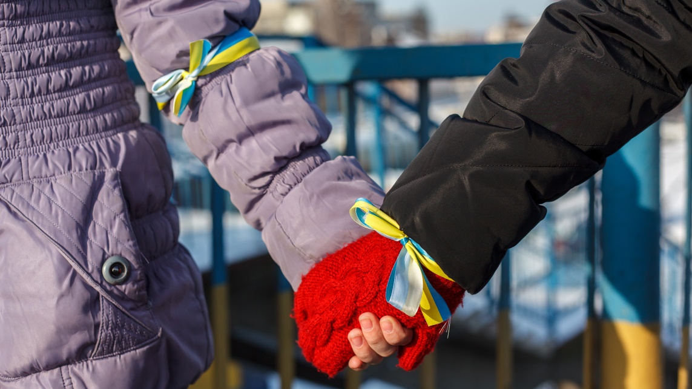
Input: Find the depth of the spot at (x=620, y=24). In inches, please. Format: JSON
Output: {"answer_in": 26.0}
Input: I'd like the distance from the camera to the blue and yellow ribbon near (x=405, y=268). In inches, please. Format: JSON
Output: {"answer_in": 27.8}
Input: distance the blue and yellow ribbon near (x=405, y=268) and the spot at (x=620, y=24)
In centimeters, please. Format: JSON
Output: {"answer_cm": 22.6}
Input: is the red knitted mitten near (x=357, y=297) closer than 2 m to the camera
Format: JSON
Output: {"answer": true}
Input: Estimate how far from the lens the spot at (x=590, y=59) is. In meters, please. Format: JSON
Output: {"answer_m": 0.669}
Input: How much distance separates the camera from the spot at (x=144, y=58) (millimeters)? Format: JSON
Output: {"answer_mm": 796}
